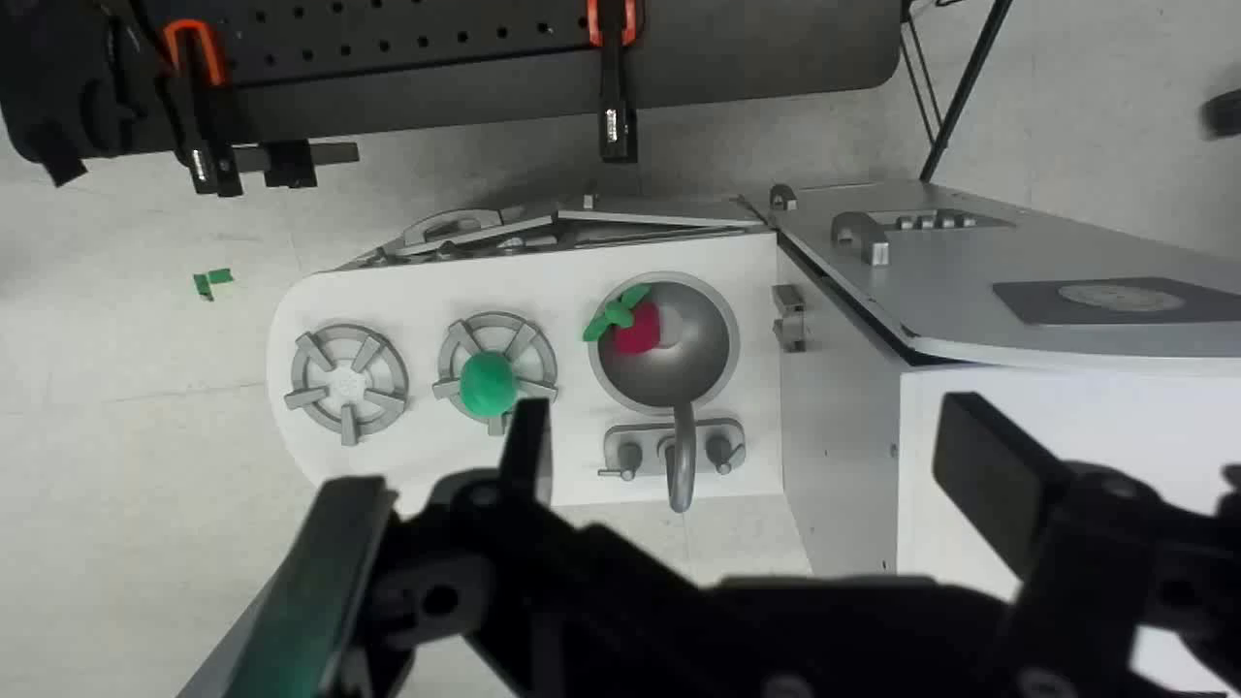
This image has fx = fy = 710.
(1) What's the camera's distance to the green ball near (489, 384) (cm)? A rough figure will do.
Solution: Its depth is about 71 cm.
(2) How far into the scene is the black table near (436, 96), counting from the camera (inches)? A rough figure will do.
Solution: Looks like 21 in.
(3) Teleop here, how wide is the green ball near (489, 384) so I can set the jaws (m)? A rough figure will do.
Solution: That'd be about 0.06 m.
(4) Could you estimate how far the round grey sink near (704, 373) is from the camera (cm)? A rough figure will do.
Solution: Close to 77 cm.
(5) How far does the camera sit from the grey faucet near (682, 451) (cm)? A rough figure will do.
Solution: I'd estimate 63 cm.
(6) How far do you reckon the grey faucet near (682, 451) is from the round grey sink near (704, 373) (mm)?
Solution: Close to 165 mm.
